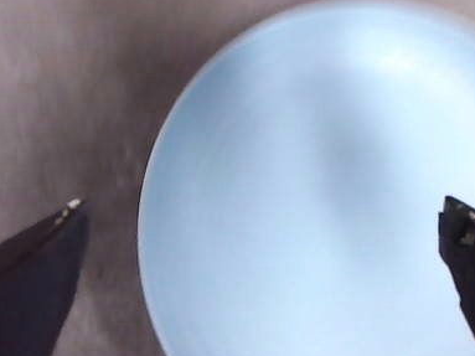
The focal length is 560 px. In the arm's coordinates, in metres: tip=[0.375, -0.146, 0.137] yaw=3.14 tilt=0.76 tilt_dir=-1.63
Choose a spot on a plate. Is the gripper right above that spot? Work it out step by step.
Plate: pixel (309, 155)
Going straight down, the gripper lands at: (252, 273)
Gap right in the image ≈ 0.026 m
Gap up in the image ≈ 0.051 m
Image right, in the arm's axes = (cos(yaw), sin(yaw)) = (cos(3.14), sin(3.14)) = (-1.000, 0.002)
Image up, in the arm's axes = (-sin(yaw), cos(yaw)) = (-0.002, -1.000)
Move = gap right * image right + gap up * image up = 0.026 * (-1.000, 0.002) + 0.051 * (-0.002, -1.000) = (-0.026, -0.051) m
New position = tip + move = (0.375, -0.146) + (-0.026, -0.051) = (0.349, -0.197) m
Length of the move = sqrt((-0.026)^2 + (-0.051)^2) = 0.057 m
Lined up (within 0.02 m)? 0.057 >= 0.02, so no
